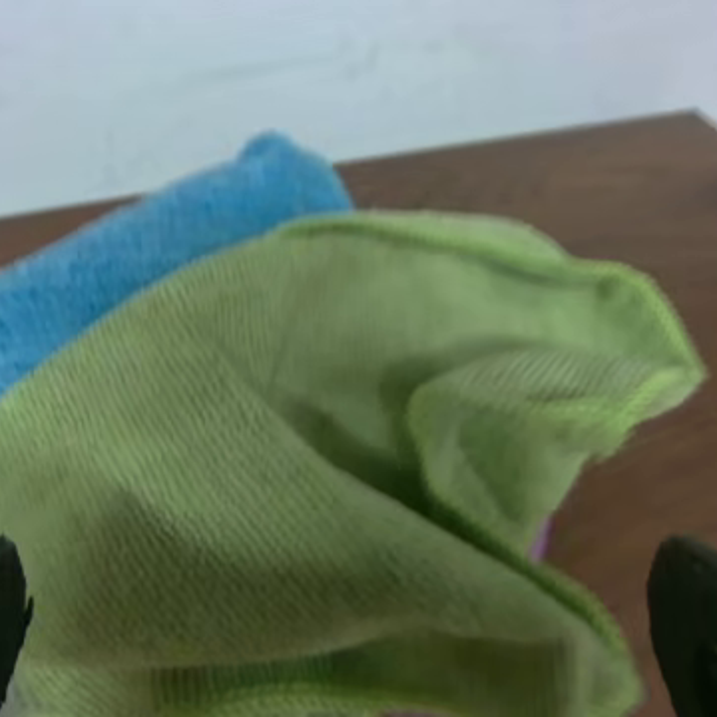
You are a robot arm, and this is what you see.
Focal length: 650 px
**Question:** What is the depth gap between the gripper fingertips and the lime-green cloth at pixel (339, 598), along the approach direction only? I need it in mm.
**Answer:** ~25 mm

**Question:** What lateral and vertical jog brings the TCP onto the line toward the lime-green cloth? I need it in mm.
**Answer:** 3 mm to the right; 27 mm down

